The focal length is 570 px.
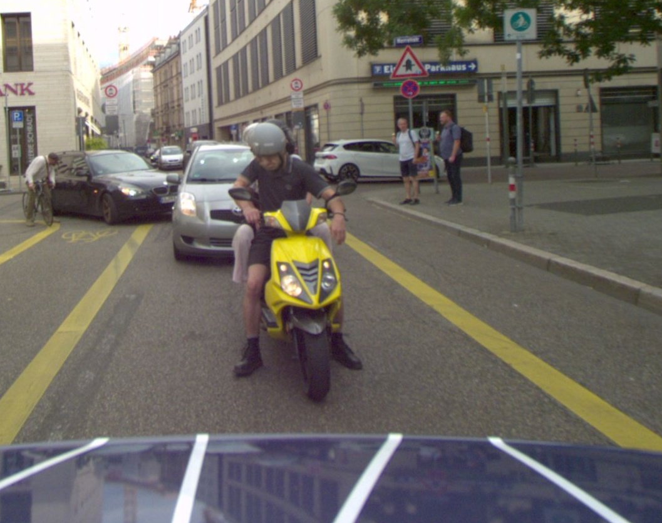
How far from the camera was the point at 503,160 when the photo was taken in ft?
93.0

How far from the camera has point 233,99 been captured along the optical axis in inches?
2066

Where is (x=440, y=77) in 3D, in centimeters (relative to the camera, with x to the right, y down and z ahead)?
(487, -845, 2682)

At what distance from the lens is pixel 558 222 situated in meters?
9.94

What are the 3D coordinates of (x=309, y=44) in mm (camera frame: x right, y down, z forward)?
(-1150, -11333, 29034)

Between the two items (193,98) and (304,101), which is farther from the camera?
(193,98)

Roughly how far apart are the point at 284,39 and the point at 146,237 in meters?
28.2

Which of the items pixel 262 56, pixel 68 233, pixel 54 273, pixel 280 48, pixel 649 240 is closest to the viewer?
pixel 54 273

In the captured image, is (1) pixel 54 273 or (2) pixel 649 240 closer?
(1) pixel 54 273

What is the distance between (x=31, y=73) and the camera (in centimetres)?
2142

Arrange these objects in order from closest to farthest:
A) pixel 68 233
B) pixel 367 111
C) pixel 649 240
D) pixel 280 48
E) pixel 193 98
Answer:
pixel 649 240, pixel 68 233, pixel 367 111, pixel 280 48, pixel 193 98

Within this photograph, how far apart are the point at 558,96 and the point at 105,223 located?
80.0 feet

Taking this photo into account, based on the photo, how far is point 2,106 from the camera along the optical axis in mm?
21283

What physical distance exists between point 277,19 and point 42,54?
18.1 m

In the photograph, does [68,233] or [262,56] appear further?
[262,56]

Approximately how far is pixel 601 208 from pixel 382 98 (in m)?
16.3

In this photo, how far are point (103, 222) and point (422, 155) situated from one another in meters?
6.69

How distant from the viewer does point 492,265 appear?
26.8ft

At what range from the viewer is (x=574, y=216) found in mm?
10456

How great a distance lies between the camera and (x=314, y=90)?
29.2 m

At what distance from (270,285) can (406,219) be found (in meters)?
8.34

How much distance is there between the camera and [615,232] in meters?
9.13

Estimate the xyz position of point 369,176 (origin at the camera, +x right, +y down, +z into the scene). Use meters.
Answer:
(1.10, -2.75, 18.87)
